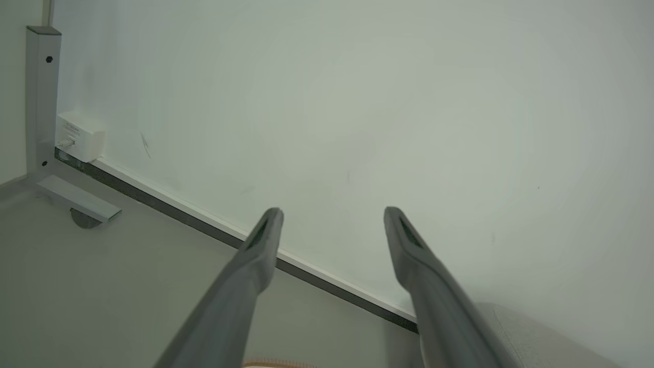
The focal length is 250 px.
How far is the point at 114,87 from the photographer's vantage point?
553 mm

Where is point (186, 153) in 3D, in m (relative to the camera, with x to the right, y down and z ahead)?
(-0.349, -0.103, 0.618)

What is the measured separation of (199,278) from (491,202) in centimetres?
75.7

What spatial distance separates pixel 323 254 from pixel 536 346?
53.7 centimetres

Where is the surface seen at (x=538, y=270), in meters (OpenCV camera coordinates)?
(0.625, 0.223, 0.713)

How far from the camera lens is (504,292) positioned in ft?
2.510

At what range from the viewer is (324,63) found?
0.506 m

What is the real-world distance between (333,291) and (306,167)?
16.82 inches

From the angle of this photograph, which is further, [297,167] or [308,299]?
[308,299]

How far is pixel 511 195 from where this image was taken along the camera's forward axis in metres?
0.611

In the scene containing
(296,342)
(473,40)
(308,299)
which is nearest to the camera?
(473,40)

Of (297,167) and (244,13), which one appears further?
(297,167)

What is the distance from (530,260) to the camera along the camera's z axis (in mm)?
699

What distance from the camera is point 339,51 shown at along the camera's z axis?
1.621 ft

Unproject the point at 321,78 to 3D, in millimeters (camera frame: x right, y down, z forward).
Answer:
(-11, -242, 520)

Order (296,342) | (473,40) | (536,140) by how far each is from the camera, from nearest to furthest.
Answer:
(473,40), (536,140), (296,342)

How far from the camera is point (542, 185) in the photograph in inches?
23.29

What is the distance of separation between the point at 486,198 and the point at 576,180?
0.688 ft

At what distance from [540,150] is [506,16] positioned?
0.972 feet

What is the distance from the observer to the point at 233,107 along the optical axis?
1.832ft

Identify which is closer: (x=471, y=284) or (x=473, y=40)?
(x=473, y=40)

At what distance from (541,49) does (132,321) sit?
960mm

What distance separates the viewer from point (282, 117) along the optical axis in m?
0.562
